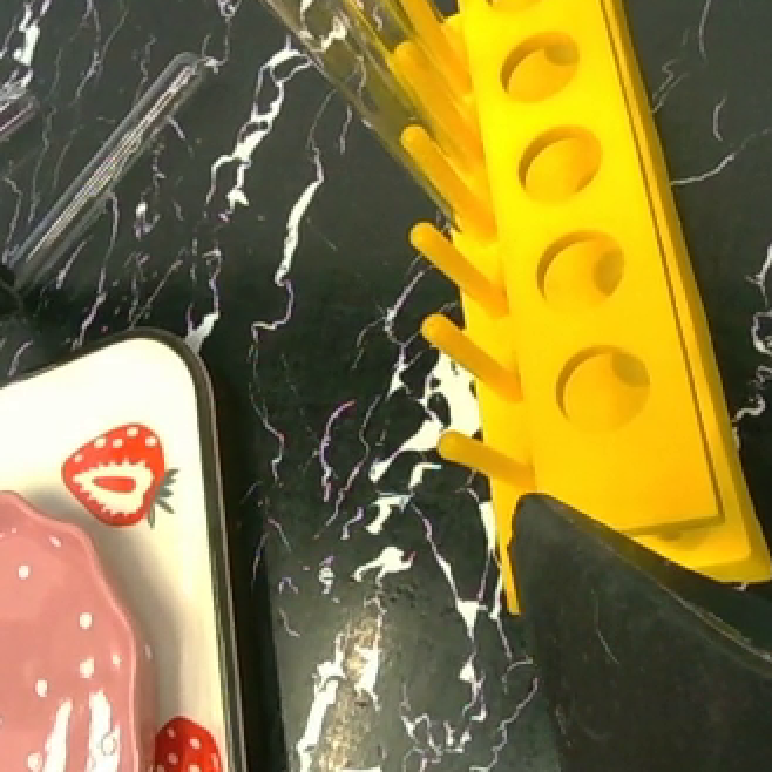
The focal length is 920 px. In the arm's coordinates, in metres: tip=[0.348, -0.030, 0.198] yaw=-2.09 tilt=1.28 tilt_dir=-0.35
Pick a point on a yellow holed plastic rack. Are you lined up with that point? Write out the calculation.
Yellow holed plastic rack: pixel (585, 348)
Going straight down, the gripper lands at: (540, 626)
Offset right in the picture ≈ 0.041 m
Offset up in the picture ≈ 0.055 m
Picture right, in the arm's axes = (cos(yaw), sin(yaw)) = (cos(-2.09), sin(-2.09)) = (-0.496, -0.868)
Picture up, in the arm's axes = (-sin(yaw), cos(yaw)) = (0.868, -0.496)
Move = offset right · picture right + offset up · picture up = 0.041 · (-0.496, -0.868) + 0.055 · (0.868, -0.496) = (0.027, -0.063) m
New position = tip + move = (0.348, -0.030) + (0.027, -0.063) = (0.375, -0.093) m
Distance to move = √(0.027² + (-0.063)²) = 0.069 m
Lined up (within 0.02 m)? 0.069 ≥ 0.02, so no
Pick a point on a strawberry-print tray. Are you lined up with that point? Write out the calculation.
Strawberry-print tray: pixel (106, 439)
Going straight down, the gripper lands at: (540, 626)
Offset right in the picture ≈ -0.184 m
Offset up in the picture ≈ 0.095 m
Picture right, in the arm's axes = (cos(yaw), sin(yaw)) = (cos(-2.09), sin(-2.09)) = (-0.496, -0.868)
Picture up, in the arm's axes = (-sin(yaw), cos(yaw)) = (0.868, -0.496)
Move = offset right · picture right + offset up · picture up = -0.184 · (-0.496, -0.868) + 0.095 · (0.868, -0.496) = (0.174, 0.113) m
New position = tip + move = (0.348, -0.030) + (0.174, 0.113) = (0.522, 0.083) m
Distance to move = √(0.174² + 0.113²) = 0.207 m
Lined up (within 0.02 m)? 0.207 ≥ 0.02, so no
